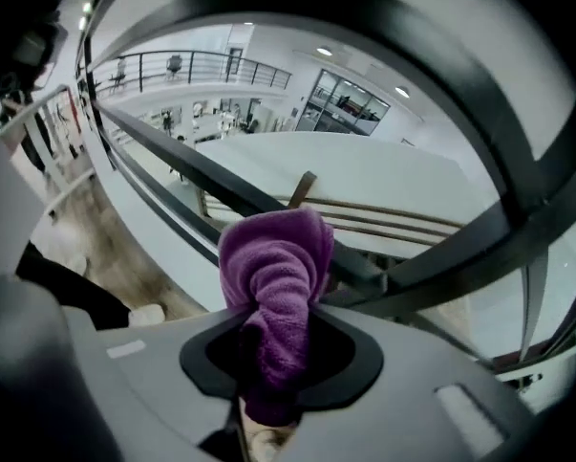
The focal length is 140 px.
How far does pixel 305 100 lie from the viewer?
17.466 ft

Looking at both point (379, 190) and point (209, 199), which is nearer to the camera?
point (379, 190)

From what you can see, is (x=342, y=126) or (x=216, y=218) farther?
(x=342, y=126)

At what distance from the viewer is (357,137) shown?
1154 millimetres

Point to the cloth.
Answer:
(275, 287)

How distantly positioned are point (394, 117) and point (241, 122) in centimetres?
758.0

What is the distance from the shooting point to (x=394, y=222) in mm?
1428

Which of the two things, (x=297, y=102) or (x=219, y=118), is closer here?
(x=219, y=118)

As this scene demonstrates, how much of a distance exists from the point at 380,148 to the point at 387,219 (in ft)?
2.53

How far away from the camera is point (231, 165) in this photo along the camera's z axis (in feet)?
6.90

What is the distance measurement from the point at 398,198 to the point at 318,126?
267.58 inches

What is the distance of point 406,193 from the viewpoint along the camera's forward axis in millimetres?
1213

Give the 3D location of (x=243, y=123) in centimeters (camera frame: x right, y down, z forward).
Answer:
(-249.4, -604.2, 680.2)

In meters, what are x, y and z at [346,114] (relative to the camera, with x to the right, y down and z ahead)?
(2.663, -5.285, 5.233)

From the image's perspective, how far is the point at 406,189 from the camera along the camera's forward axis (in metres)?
1.19

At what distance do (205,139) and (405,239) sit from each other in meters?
5.77

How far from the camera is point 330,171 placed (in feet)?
4.90

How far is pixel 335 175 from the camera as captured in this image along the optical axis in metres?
1.48
